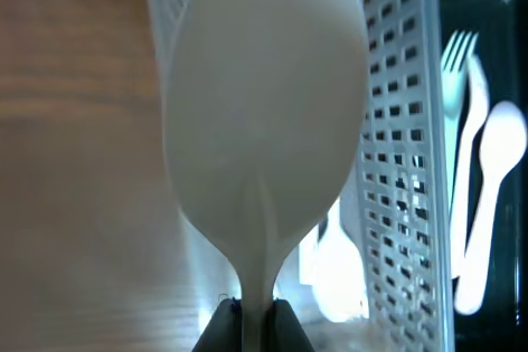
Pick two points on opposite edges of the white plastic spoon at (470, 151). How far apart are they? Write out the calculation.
Physical size ≈ 15.5 cm
Opposite edges: (456, 277), (480, 62)
Size in the image = √((480 − 456)² + (277 − 62)²) = 216 px
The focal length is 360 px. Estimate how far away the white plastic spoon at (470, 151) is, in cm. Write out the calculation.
Distance from the camera = focal length × physical size / size in the image = 360 × 15.5 / 216 = 25.8 cm
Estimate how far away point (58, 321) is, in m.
0.263
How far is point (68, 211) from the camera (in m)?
0.252
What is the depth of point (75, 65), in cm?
23.8
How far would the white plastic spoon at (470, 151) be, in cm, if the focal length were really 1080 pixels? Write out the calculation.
Distance from the camera = focal length × physical size / size in the image = 1080 × 15.5 / 216 = 77.5 cm
